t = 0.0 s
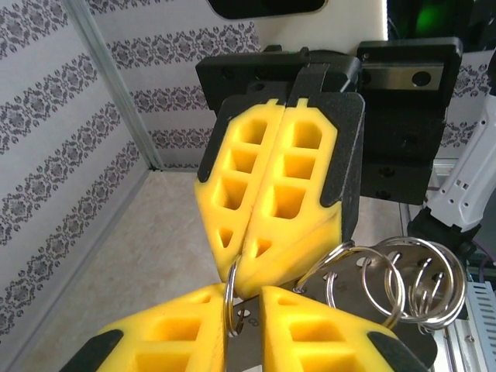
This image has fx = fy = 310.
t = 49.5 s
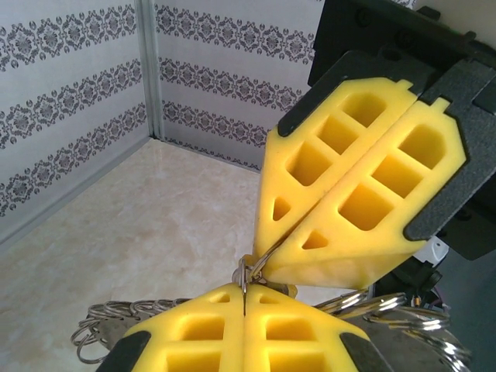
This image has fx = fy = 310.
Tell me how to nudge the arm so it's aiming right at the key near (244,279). Left: 0 millimetres and up: 9 millimetres
